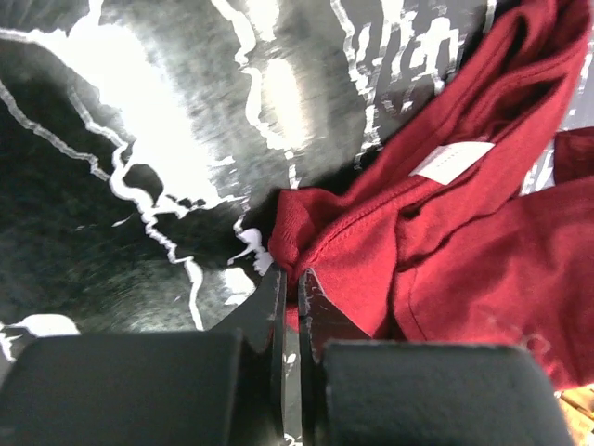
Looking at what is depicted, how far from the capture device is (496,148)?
0.181 meters

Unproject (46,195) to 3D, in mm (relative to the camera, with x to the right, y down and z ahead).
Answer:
(-64, -8, 91)

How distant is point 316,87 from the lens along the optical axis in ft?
0.422

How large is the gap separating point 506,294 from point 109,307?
0.229 meters

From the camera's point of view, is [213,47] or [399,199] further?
[399,199]

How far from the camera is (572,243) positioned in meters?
0.238

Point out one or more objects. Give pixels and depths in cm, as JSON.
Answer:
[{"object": "maroon t-shirt", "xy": [436, 252], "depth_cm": 21.6}, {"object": "white label", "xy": [452, 161], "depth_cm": 16.9}, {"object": "bare table", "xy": [140, 186], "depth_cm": 10.5}]

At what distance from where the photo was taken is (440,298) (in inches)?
8.87

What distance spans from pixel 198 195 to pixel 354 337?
6.8cm

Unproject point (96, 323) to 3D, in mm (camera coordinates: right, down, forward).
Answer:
(-65, 32, 116)

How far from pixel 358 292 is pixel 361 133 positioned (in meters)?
0.076

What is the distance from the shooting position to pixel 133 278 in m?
0.117

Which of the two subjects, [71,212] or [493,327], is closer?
[71,212]

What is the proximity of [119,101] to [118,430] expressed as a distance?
8.5 centimetres

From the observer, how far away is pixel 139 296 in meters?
0.122

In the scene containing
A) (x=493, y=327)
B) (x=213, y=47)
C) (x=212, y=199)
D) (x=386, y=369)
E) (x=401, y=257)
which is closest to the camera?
(x=386, y=369)

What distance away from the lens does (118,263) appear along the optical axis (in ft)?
0.366

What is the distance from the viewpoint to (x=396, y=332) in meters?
0.219
